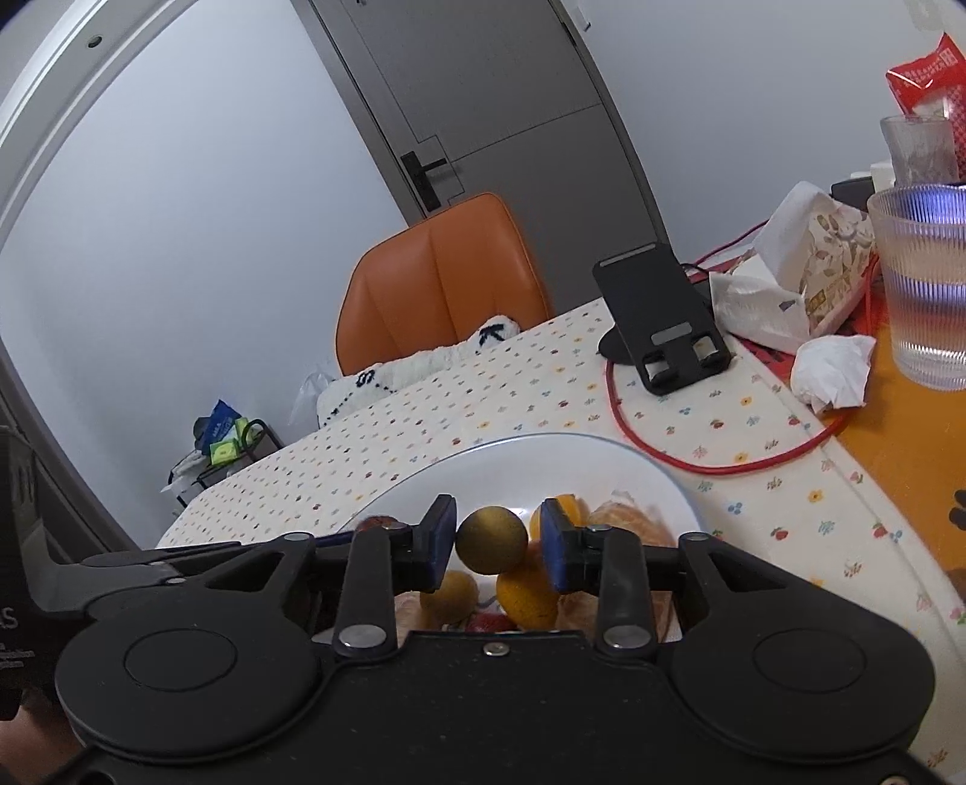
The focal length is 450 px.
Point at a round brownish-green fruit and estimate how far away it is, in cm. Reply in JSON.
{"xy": [492, 540], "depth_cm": 13.0}
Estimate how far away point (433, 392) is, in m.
0.468
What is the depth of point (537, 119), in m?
1.392
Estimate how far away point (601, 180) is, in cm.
150.1
